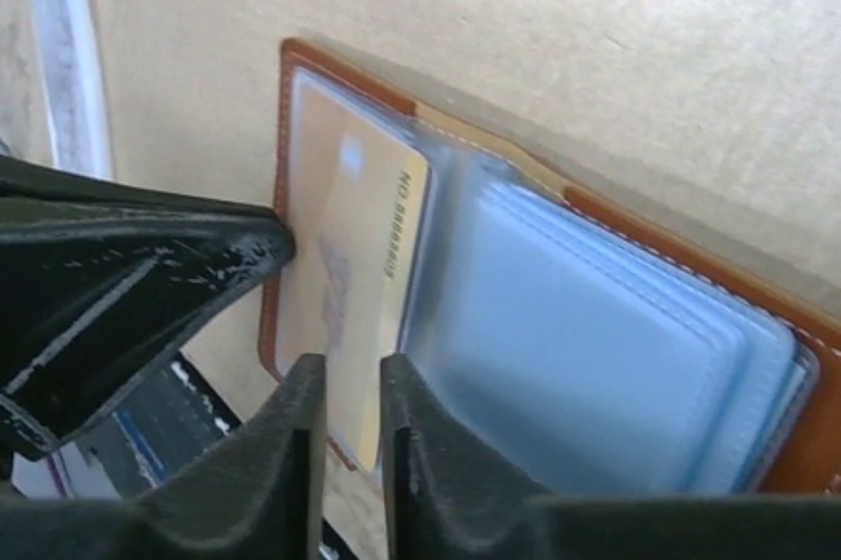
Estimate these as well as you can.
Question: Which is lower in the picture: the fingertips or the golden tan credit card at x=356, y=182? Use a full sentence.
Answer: The fingertips are lower in the picture.

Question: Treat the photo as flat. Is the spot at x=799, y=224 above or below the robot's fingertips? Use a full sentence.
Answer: In the photo, the spot at x=799, y=224 is above the robot's fingertips.

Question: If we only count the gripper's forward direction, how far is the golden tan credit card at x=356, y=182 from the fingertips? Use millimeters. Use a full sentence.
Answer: In the pointing direction, the distance still to close between the jaws and the golden tan credit card is 46 mm.

